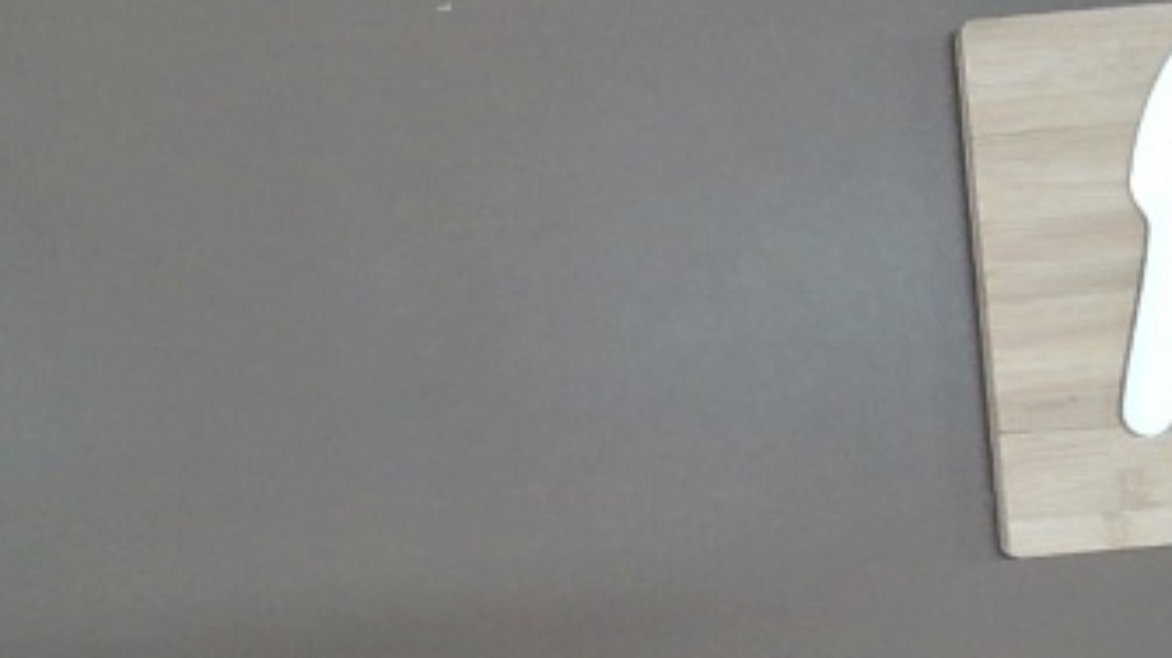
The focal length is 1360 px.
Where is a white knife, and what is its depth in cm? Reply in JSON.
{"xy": [1156, 173], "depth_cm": 59.4}
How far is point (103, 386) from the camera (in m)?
0.613
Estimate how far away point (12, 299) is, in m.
0.613
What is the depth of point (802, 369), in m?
0.610
